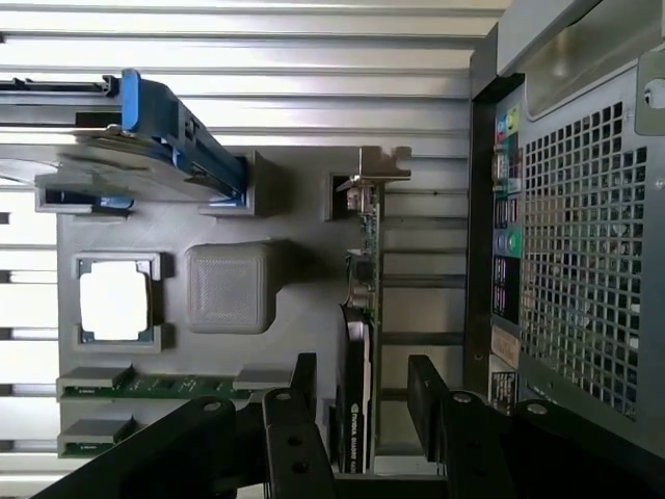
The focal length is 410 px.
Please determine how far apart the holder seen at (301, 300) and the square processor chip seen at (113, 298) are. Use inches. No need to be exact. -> 5 in
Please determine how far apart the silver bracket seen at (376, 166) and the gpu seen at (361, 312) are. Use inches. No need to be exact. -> 3 in
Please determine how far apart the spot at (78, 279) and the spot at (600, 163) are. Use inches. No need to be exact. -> 11 in
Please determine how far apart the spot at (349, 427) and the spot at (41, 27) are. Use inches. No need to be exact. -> 13 in
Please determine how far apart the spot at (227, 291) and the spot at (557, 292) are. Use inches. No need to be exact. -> 6 in
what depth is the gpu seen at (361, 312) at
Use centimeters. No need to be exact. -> 21 cm
